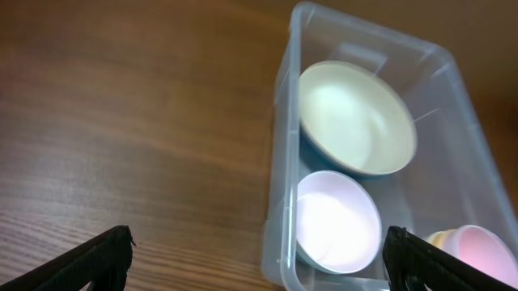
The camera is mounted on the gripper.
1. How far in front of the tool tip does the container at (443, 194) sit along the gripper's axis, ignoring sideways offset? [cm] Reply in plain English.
The along-axis distance from the fingertips to the container at (443, 194) works out to 24.6 centimetres.
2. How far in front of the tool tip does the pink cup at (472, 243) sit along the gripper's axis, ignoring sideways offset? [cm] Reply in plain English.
The along-axis distance from the fingertips to the pink cup at (472, 243) works out to 13.1 centimetres.
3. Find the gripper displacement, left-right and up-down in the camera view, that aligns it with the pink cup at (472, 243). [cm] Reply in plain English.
To center the pink cup at (472, 243) on the tool axis, the gripper moves 22.5 centimetres to the right and 14.1 centimetres down.
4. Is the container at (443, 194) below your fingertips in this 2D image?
No.
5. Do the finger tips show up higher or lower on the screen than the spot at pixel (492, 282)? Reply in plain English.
The finger tips are higher in the photo.
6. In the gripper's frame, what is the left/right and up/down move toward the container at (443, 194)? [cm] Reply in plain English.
The in-plane displacement from the gripper axis to the container at (443, 194) amounts to 27.3 centimetres to the right and 16.3 centimetres down.
